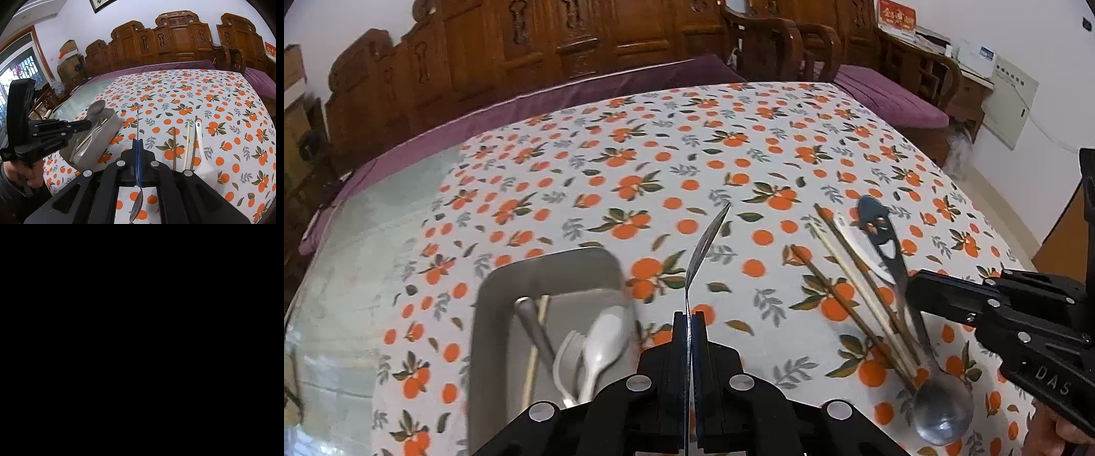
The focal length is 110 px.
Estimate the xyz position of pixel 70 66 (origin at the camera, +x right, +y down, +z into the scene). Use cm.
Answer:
(-127.2, -96.0, 158.6)

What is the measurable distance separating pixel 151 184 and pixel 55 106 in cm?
174.2

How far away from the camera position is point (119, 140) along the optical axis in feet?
0.95

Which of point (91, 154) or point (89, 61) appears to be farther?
point (89, 61)

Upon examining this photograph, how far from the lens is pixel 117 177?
0.06 meters

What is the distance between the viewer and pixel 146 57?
1.20m

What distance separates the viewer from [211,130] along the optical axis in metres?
0.22

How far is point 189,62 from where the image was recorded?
36.57 inches

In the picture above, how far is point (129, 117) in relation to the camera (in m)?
0.36

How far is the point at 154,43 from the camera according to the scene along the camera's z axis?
3.455 ft

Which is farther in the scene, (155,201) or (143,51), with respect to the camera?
(143,51)

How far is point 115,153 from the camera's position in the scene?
0.850 feet

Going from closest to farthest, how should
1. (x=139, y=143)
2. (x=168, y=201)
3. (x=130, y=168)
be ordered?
(x=168, y=201) < (x=130, y=168) < (x=139, y=143)

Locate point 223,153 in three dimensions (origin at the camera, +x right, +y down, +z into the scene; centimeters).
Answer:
(18.5, 8.0, 16.2)

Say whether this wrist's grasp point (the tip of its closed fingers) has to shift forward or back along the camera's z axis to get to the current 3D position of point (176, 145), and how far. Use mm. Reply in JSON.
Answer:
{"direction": "forward", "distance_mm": 95}

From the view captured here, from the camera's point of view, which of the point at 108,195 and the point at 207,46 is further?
the point at 207,46

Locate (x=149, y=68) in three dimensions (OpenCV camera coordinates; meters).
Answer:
(0.131, -0.517, 1.070)

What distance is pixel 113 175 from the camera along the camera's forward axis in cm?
6.4

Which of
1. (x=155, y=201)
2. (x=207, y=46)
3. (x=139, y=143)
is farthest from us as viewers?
(x=207, y=46)

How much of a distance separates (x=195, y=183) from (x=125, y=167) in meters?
0.05

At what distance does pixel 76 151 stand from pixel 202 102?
44.5 centimetres

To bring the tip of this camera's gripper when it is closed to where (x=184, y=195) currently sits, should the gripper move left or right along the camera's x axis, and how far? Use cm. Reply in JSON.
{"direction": "right", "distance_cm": 3.0}

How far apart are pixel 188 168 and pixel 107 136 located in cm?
21.8

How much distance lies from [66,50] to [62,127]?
2339 mm

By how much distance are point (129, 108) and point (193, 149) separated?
265mm

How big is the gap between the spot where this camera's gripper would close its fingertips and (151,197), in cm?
12.0

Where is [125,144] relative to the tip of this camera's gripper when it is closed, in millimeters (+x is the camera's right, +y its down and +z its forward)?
(-34, 39, 144)
